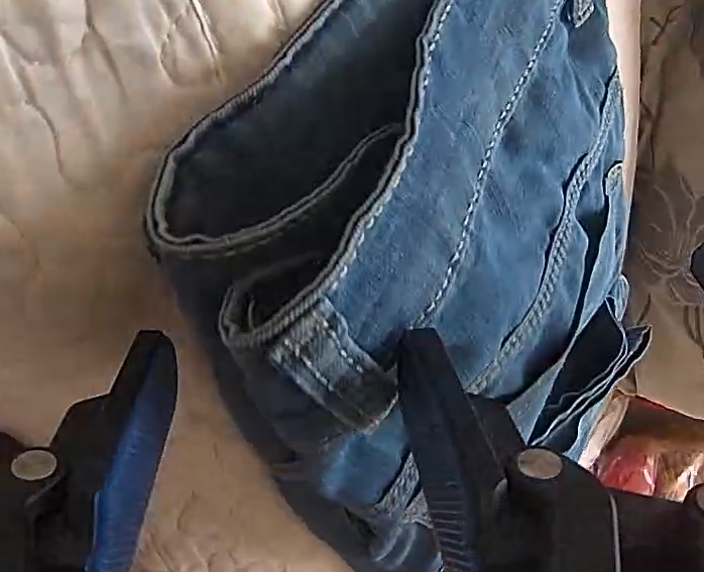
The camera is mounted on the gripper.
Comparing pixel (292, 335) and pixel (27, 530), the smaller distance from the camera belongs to pixel (27, 530).
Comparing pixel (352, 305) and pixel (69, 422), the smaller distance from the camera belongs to pixel (69, 422).
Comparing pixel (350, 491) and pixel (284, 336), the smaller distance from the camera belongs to pixel (284, 336).
